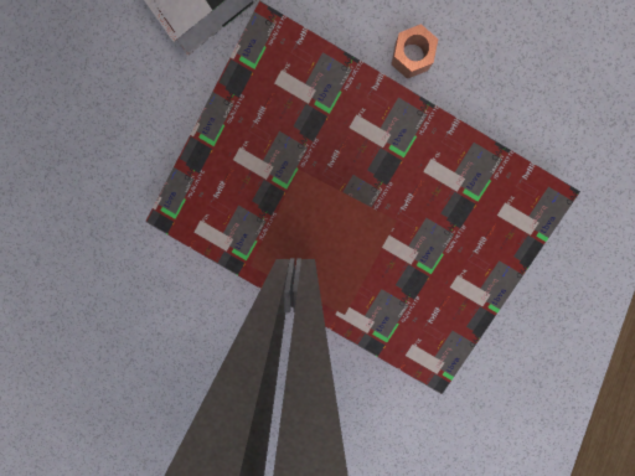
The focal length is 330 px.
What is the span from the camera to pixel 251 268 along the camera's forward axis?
0.746 feet

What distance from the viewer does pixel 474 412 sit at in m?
0.25

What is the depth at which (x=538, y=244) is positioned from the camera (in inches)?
8.54

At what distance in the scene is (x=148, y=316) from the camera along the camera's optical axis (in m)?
0.26

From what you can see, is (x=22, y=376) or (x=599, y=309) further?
(x=22, y=376)

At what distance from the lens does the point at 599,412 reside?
1.07 m

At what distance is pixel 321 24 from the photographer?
229mm

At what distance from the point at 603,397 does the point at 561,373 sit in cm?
117.3

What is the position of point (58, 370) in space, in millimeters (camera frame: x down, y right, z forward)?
(106, -208, 266)

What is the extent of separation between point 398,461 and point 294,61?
0.997 ft

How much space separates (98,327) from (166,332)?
0.180 feet

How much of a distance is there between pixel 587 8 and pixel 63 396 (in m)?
0.48

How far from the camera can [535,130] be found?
9.05 inches

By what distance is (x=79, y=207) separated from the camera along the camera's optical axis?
0.823ft

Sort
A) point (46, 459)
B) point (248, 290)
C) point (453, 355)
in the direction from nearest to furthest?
1. point (453, 355)
2. point (248, 290)
3. point (46, 459)

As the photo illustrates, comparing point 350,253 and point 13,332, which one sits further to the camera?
point 13,332

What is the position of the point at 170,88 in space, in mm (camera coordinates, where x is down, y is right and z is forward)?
(-108, -106, 238)

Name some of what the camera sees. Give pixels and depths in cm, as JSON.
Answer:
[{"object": "nut", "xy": [421, 41], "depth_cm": 22.1}, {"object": "book", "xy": [380, 160], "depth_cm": 21.6}, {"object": "block", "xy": [325, 237], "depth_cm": 16.7}]
